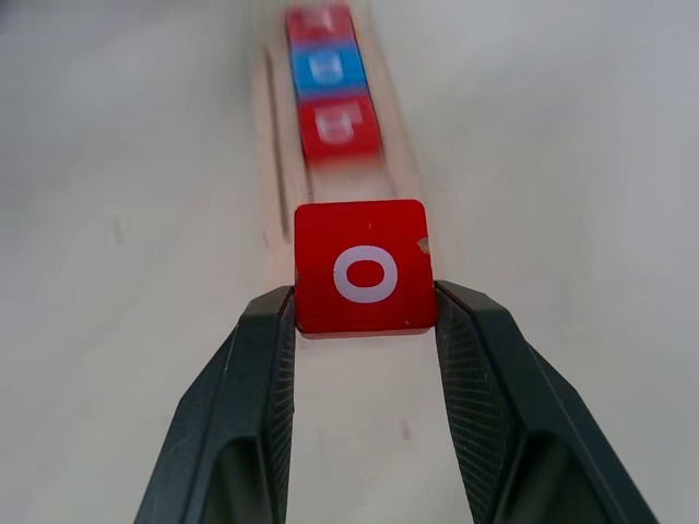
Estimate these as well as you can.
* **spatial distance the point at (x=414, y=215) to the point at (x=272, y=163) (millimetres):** 102
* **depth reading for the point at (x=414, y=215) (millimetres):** 107
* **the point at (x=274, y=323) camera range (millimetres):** 74
